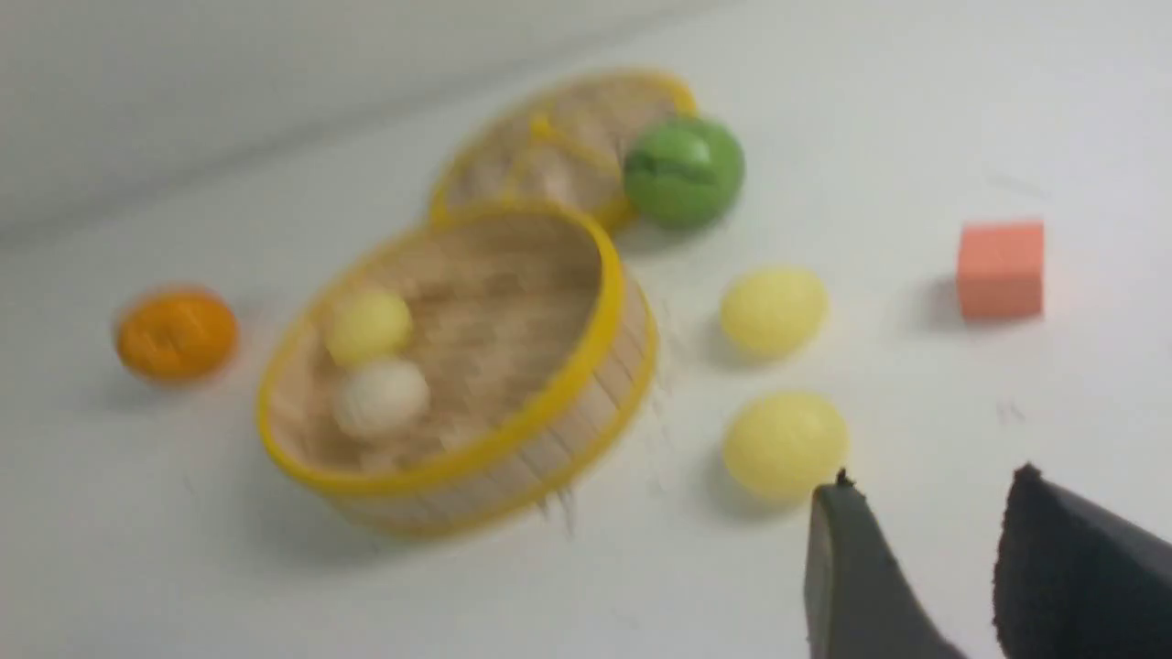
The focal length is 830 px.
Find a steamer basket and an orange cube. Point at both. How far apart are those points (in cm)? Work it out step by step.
Steamer basket: at (531, 351), depth ≈ 45.1 cm
Orange cube: at (1003, 248), depth ≈ 37.0 cm
Difference across the image ≈ 22.1 cm
Depth difference = 45.1 - 37.0 = 8.1 cm
Straight-line distance = sqrt(difference across the image^2 + depth difference^2) = sqrt(22.1^2 + 8.1^2) = 23.5 cm
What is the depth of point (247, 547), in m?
0.467
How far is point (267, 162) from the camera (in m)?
0.736
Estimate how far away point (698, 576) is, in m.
0.369
